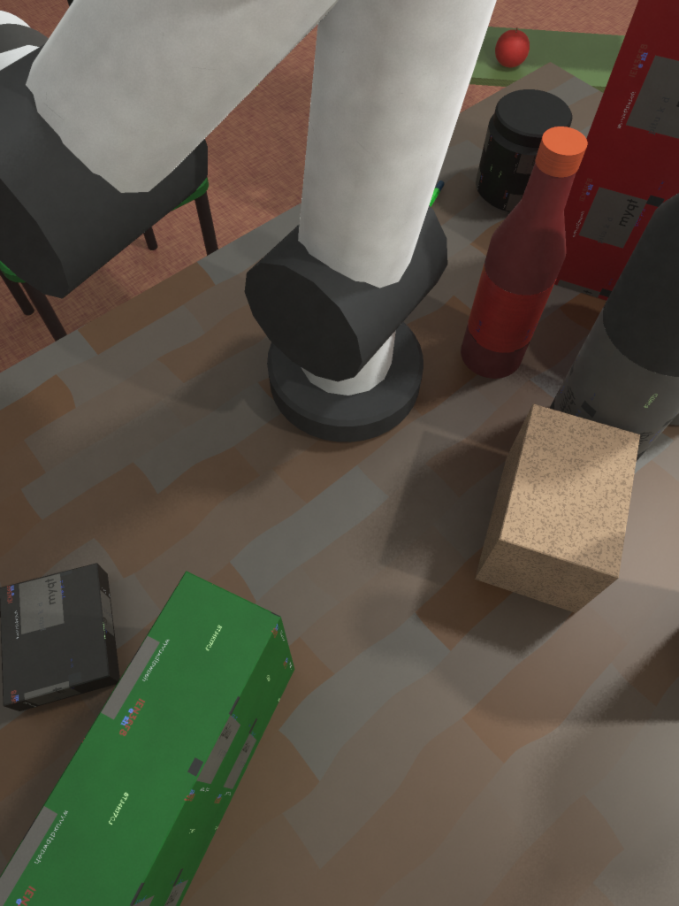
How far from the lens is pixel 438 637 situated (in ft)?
1.655

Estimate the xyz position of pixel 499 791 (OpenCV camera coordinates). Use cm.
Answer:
(11.1, 23.6, 45.3)

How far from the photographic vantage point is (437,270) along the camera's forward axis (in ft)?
1.646

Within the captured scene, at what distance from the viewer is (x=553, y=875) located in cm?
43.0

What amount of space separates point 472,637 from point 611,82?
17.39 inches

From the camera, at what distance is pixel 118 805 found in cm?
31.3

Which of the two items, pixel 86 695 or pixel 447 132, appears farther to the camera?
pixel 86 695

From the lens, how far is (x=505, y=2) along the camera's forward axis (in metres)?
2.483

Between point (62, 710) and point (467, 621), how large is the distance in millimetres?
311

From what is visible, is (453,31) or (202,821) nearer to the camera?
(453,31)

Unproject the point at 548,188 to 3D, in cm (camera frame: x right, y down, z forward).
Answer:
(14.6, -18.4, 45.3)

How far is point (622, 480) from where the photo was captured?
0.472 meters

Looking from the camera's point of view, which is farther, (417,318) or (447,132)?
(417,318)

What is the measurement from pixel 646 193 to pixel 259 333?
0.371 m

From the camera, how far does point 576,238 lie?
62.6 cm

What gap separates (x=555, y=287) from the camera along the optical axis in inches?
26.82

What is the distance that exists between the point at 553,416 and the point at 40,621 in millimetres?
414
